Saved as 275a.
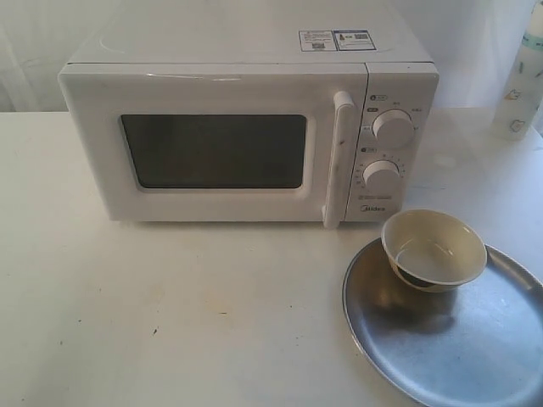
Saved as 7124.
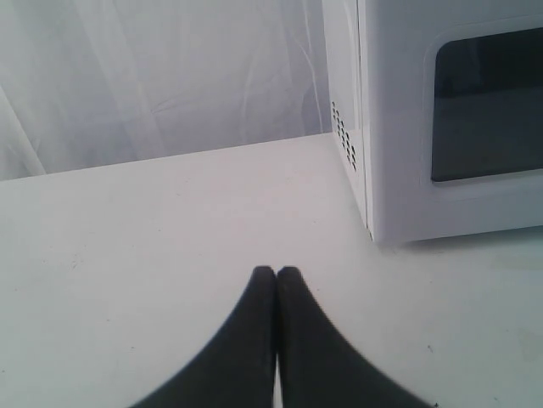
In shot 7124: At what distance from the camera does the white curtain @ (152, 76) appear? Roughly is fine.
approx. 62cm
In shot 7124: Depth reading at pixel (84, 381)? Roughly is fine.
approx. 35cm
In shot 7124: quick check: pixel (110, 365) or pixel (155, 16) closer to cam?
pixel (110, 365)
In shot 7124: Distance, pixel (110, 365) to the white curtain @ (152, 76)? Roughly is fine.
approx. 41cm
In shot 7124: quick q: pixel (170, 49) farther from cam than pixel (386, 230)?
yes
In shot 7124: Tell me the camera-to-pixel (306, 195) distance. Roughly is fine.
approx. 48cm
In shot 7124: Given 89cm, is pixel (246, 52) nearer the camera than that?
yes
